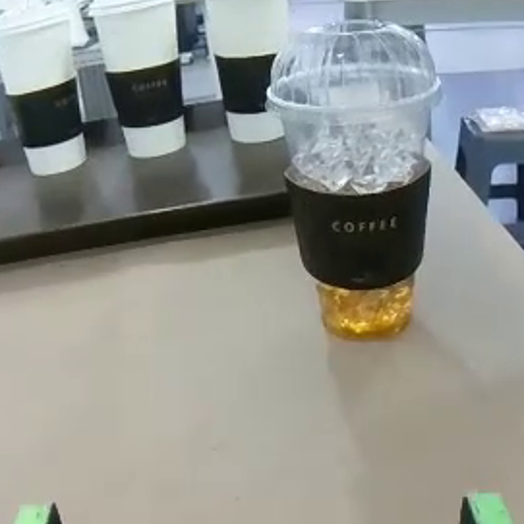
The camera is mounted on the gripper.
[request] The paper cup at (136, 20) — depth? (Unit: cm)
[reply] 60.5 centimeters
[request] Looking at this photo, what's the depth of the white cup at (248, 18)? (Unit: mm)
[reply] 621 millimeters
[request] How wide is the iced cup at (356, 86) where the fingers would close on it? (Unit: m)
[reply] 0.076 meters
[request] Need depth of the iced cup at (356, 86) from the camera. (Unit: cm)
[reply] 33.3 centimeters
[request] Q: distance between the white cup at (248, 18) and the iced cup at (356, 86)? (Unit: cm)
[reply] 34.1 centimeters
